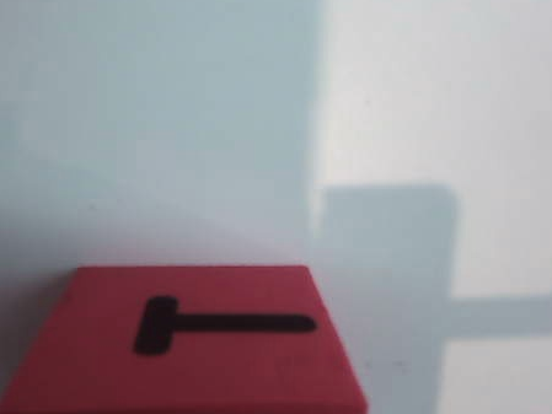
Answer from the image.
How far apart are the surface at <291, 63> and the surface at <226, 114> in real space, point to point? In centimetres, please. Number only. 1.7
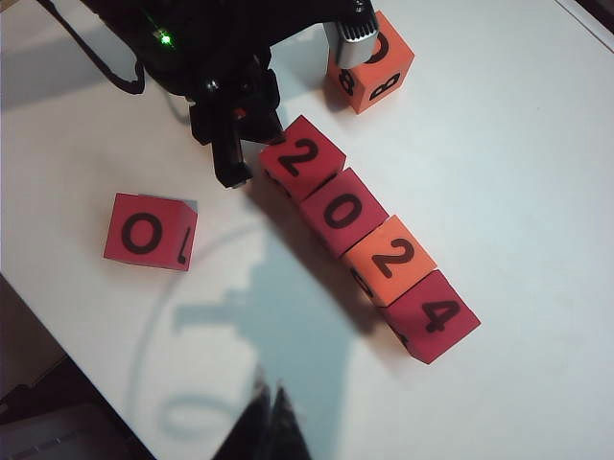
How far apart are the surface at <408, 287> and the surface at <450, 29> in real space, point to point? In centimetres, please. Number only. 26.0
